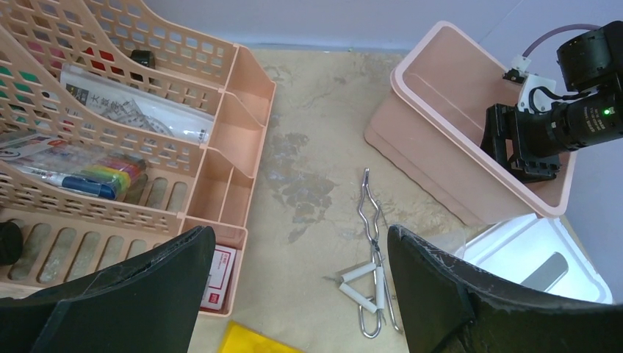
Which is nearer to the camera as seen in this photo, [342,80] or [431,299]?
[431,299]

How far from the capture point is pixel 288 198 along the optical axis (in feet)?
1.45

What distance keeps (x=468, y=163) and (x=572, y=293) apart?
331mm

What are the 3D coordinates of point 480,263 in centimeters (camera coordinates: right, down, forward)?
(25.8, 13.1, 49.0)

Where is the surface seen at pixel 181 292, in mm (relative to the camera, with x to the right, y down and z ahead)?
(-48, 40, 111)

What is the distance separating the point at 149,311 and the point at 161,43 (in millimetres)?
426

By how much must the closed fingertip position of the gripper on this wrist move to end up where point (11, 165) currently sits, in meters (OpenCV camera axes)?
(-0.245, -0.037, 0.111)

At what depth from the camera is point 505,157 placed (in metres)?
0.43

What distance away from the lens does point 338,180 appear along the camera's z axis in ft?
1.59

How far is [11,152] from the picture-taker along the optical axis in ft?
0.92

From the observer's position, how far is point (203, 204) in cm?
38.9

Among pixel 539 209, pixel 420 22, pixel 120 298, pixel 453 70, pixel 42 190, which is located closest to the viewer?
pixel 120 298

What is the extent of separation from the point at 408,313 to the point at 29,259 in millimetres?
383

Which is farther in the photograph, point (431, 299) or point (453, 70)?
point (453, 70)

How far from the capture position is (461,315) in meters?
0.07

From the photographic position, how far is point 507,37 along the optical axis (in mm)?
717

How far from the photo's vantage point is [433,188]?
0.51 metres

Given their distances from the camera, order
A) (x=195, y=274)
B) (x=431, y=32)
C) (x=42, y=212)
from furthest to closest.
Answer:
(x=431, y=32) > (x=42, y=212) > (x=195, y=274)

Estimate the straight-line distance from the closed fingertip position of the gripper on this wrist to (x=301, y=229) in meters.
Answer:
0.29

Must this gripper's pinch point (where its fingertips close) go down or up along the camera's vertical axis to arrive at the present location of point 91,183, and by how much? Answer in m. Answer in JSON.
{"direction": "up", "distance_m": 0.021}

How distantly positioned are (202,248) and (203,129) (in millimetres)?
291

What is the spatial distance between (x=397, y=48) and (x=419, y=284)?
673 millimetres

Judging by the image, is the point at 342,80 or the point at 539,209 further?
the point at 342,80

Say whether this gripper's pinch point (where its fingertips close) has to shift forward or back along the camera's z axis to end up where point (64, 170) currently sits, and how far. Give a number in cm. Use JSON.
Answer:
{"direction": "forward", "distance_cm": 13.2}

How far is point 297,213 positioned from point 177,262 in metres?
0.33

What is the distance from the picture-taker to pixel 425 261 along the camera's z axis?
0.10 meters

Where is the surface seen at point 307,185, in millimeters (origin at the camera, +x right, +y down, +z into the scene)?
(-13, 9, 462)
